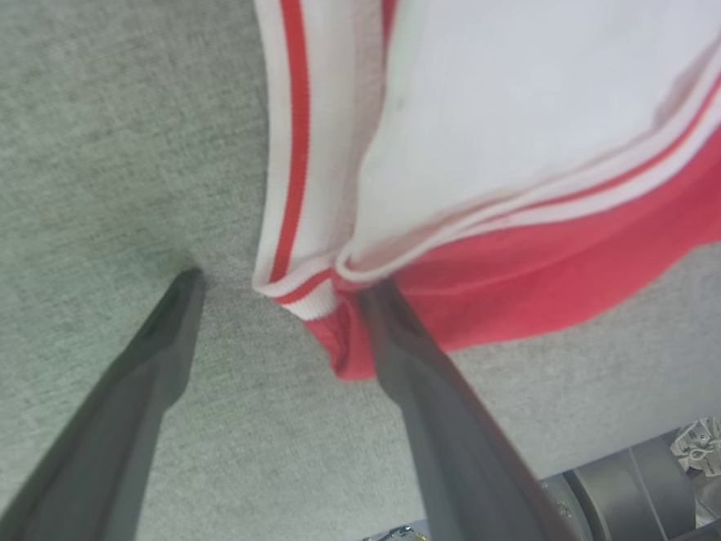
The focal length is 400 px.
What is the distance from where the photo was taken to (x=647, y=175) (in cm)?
10.0

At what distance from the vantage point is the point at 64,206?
0.074 m

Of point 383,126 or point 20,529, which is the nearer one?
point 20,529

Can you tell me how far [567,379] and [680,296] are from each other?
1.64 inches

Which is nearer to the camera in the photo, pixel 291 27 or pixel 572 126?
pixel 291 27

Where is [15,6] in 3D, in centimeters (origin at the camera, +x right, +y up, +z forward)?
(-5.9, 4.5, 5.7)

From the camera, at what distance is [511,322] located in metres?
0.116

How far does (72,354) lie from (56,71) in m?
0.066

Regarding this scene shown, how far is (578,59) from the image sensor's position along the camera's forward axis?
84 mm

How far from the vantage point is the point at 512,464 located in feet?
0.200

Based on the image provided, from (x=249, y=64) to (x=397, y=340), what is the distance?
60 millimetres

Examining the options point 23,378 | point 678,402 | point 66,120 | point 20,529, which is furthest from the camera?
point 678,402

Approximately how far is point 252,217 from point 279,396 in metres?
0.056

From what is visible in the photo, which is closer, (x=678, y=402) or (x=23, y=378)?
(x=23, y=378)

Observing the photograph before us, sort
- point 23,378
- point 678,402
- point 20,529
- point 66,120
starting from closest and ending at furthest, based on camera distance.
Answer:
1. point 20,529
2. point 66,120
3. point 23,378
4. point 678,402

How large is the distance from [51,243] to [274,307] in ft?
0.169

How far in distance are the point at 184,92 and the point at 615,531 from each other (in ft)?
1.455

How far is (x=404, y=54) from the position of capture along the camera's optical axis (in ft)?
0.245

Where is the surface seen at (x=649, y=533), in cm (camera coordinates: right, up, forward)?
(23.0, -21.0, 34.8)

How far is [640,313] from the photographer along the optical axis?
5.29 inches

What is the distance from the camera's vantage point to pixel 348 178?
85 mm

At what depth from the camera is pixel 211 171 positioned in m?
0.078

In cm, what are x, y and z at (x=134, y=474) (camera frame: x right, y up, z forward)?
(-3.9, -3.6, 6.5)
